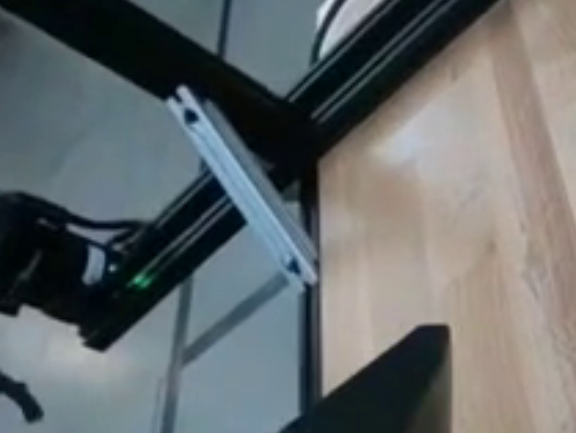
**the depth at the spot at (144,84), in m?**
0.605 metres.

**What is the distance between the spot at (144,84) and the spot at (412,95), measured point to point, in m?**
0.172 metres.

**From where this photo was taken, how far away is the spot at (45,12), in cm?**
57.2 centimetres.

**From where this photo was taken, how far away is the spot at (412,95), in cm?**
58.7 centimetres.

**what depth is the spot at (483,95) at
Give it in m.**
0.516 metres.

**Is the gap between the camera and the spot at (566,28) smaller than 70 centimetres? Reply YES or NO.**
YES.

